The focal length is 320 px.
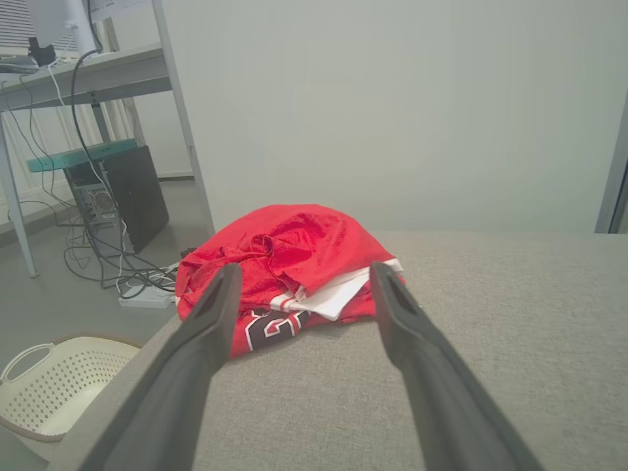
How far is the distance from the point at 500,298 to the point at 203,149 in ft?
2.63

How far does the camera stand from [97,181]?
55.30 inches

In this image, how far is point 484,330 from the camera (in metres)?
0.28

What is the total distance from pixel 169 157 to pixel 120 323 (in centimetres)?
246.0

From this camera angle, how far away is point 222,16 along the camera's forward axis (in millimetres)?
733

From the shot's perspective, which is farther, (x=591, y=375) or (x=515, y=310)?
(x=515, y=310)

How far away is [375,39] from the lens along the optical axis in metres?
0.68

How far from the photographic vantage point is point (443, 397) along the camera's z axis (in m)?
0.06

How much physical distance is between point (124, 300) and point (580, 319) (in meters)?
1.28

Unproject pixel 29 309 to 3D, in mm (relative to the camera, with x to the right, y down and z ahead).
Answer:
(-1132, 292, 1224)

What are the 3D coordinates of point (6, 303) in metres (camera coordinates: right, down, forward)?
(-1.301, 0.288, 1.291)

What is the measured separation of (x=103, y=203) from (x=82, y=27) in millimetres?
751

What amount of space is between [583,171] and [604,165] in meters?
0.04

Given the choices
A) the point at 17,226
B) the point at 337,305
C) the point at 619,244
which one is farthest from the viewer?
the point at 17,226

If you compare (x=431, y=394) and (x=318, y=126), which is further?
(x=318, y=126)

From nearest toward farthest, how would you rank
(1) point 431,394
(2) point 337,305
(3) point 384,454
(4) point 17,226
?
(1) point 431,394 → (3) point 384,454 → (2) point 337,305 → (4) point 17,226

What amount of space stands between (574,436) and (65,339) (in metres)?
0.92

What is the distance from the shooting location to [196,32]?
0.76 metres

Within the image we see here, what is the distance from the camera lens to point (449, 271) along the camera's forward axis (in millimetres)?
377

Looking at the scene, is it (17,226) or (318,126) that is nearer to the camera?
(318,126)

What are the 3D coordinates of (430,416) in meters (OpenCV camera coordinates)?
(0.023, 0.036, 0.061)

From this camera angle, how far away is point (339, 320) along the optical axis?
308 mm

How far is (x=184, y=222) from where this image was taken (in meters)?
2.07
